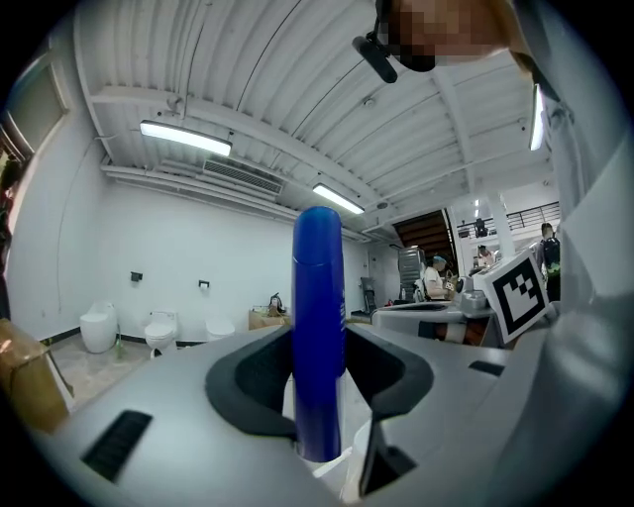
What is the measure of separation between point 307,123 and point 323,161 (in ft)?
1.80

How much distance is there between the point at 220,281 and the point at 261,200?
1.54 metres

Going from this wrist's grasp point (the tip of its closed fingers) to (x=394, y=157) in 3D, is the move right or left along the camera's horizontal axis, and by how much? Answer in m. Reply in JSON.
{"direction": "right", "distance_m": 1.103}

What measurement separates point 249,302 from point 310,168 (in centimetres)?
244.8

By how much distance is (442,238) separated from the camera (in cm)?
309.5

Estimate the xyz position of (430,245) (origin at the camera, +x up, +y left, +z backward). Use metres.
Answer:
(0.199, -3.076, -3.457)

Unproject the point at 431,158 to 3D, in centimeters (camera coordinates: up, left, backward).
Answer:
(136.5, -167.3, -163.9)

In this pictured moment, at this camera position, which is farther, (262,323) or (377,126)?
(262,323)

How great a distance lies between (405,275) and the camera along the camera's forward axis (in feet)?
9.89

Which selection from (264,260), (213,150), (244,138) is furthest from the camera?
(264,260)

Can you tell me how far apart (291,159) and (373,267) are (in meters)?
4.32

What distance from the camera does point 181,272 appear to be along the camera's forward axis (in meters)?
1.83

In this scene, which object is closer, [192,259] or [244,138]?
[244,138]

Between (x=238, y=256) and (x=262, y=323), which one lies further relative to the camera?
(x=238, y=256)

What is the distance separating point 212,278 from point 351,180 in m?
2.71

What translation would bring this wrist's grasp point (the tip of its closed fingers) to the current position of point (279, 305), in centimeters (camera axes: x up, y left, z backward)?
(-88.1, 65.0, -238.8)

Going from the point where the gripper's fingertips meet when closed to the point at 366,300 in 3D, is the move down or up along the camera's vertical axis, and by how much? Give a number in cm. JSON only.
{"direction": "down", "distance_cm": 134.0}

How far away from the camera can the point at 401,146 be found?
1548 mm

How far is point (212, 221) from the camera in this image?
225.8cm

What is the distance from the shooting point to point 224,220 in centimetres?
239.3

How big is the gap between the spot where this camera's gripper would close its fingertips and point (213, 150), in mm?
2062

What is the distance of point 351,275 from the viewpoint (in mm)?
4213

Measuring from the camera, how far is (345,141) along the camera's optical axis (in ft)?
5.24

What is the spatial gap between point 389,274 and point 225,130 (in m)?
5.61

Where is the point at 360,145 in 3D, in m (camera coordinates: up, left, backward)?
(1.386, -0.562, -1.638)

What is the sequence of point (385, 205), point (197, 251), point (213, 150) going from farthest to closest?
1. point (385, 205)
2. point (197, 251)
3. point (213, 150)

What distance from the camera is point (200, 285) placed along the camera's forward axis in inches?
75.47
